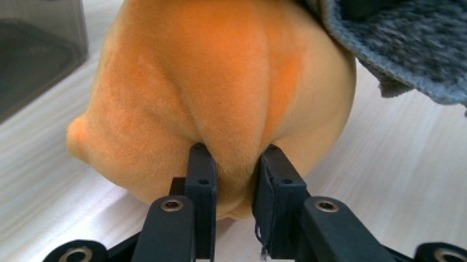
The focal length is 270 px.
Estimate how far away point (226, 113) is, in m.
0.082
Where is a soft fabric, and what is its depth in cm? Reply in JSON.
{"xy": [412, 40], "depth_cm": 8.9}
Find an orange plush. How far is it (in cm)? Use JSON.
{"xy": [226, 73], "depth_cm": 7.7}
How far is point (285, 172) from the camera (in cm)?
8.1
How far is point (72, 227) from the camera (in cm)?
15.4
